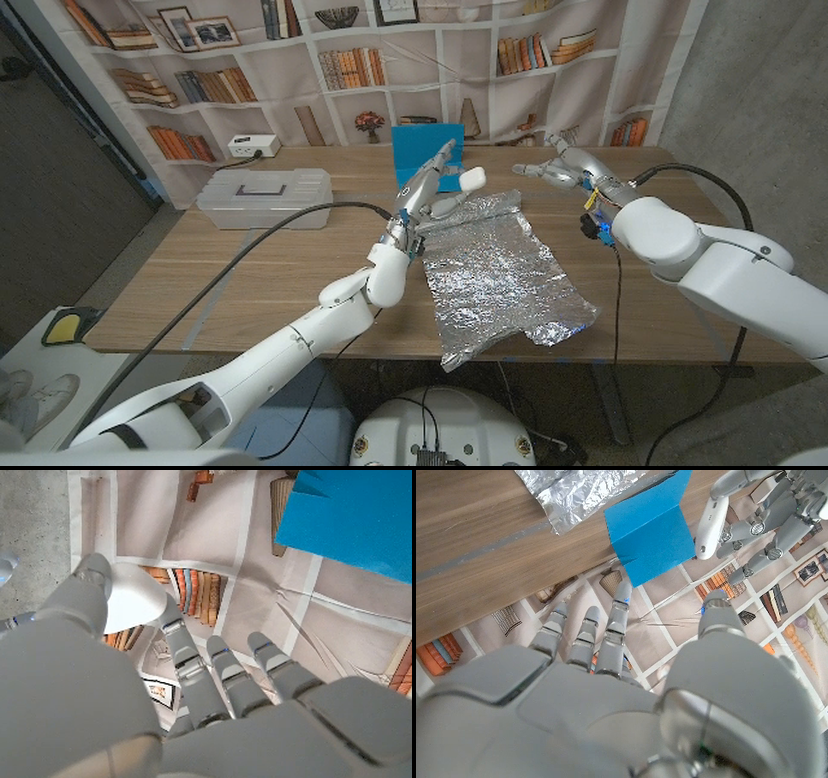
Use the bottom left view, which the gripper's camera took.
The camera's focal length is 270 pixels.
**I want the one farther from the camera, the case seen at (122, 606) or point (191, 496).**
point (191, 496)

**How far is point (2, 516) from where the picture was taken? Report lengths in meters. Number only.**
0.673

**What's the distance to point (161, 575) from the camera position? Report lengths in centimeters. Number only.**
66.8

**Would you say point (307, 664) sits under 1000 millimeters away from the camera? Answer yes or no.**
yes

